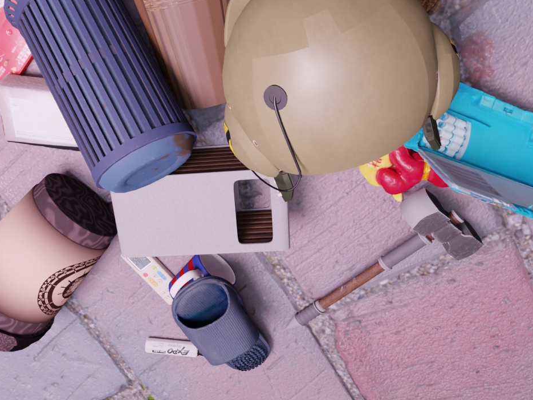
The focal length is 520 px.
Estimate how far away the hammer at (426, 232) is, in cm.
78.4
